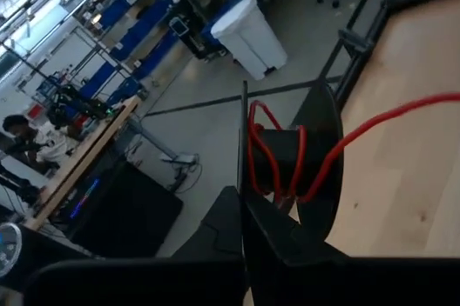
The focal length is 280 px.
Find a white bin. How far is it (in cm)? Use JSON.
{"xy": [241, 30], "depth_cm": 227.7}
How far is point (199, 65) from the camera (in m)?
4.328
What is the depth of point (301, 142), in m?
0.133
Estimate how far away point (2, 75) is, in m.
4.030
